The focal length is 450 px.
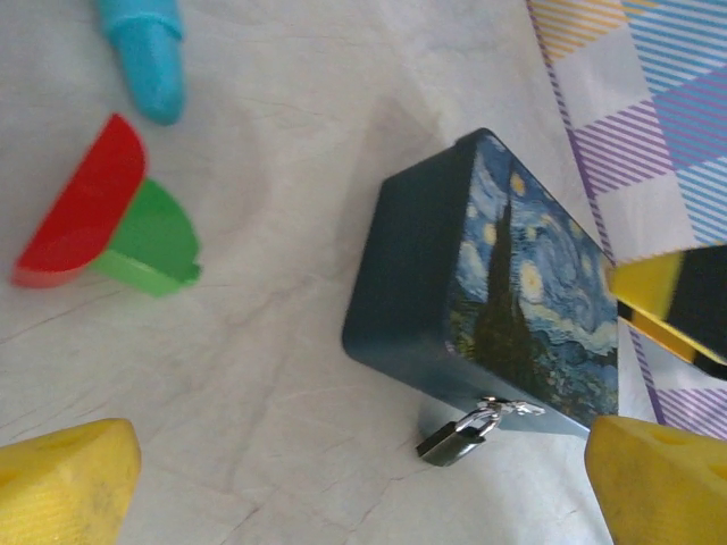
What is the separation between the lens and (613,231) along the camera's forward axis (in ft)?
1.839

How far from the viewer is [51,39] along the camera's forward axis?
17.7cm

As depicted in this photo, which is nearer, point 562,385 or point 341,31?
point 562,385

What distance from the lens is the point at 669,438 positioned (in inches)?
3.06

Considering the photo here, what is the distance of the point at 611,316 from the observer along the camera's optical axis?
30.3 centimetres

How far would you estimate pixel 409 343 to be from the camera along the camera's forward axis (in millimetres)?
203

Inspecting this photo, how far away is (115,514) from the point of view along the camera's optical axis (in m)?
0.086

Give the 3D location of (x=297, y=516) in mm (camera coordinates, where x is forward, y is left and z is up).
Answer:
(207, 28, -113)

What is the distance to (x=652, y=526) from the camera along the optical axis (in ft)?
0.244

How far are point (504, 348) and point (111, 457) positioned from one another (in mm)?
173

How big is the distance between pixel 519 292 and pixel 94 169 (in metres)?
0.196

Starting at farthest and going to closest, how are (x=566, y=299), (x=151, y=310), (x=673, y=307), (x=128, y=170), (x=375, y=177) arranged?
(x=375, y=177), (x=566, y=299), (x=673, y=307), (x=151, y=310), (x=128, y=170)

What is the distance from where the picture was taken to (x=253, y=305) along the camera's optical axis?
0.700ft

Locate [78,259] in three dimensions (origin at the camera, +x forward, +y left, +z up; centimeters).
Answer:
(14.2, 8.9, 0.5)

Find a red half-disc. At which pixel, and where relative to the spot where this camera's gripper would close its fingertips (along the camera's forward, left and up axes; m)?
(85, 210), offset (0.053, 0.090, 0.056)

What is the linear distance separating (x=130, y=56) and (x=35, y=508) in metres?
0.173

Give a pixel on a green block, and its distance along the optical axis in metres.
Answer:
(148, 240), 0.157 metres

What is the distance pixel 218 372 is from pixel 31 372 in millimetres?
68

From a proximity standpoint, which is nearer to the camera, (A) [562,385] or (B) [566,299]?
(A) [562,385]
